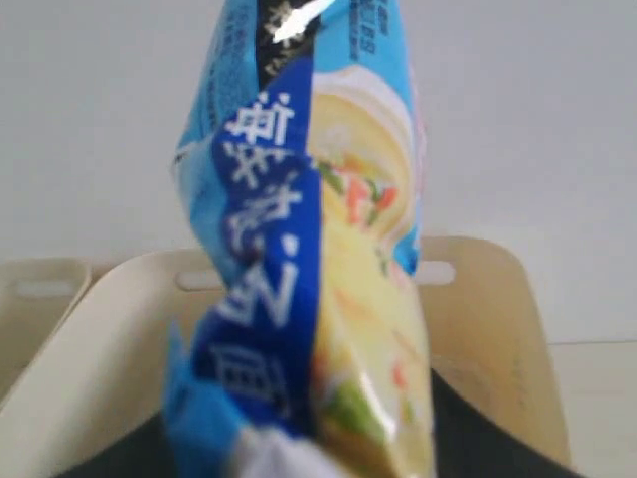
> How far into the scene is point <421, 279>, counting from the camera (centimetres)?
47.2
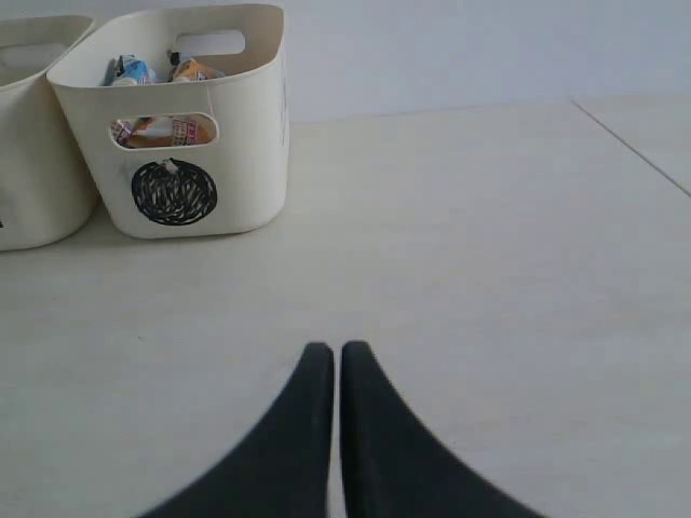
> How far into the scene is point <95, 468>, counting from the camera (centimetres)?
29.4
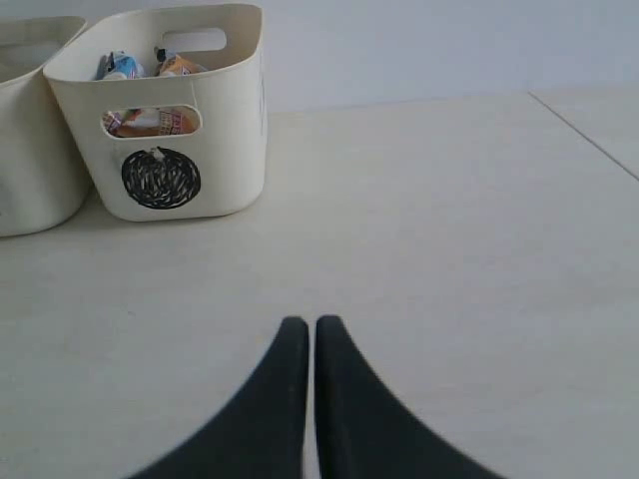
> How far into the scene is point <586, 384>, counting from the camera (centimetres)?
30.4
